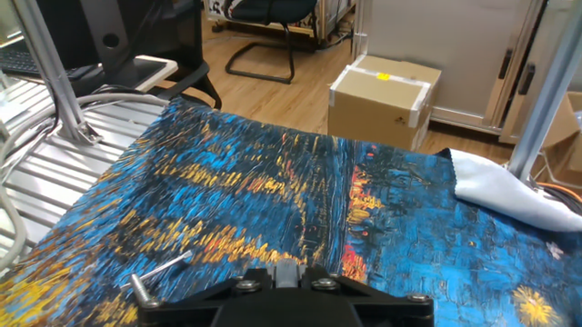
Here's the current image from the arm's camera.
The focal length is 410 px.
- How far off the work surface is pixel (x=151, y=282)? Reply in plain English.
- It's 0.0in up.
